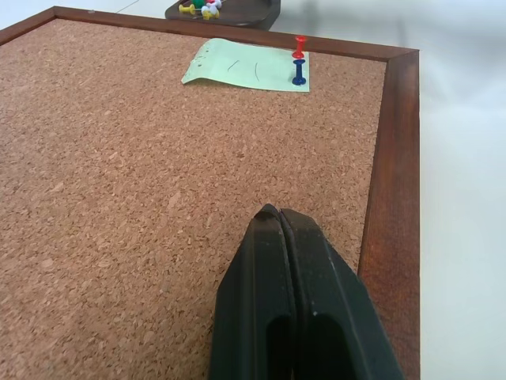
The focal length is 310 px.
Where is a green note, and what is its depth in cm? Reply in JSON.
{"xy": [243, 65], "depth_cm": 18.7}
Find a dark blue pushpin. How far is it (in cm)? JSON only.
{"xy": [297, 81], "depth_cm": 17.3}
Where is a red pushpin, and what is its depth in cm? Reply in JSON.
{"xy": [297, 55], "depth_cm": 19.0}
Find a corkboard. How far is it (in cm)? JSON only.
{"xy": [137, 174], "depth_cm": 12.7}
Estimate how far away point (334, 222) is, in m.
0.111
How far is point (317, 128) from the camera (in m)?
0.147
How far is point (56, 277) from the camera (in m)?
0.097
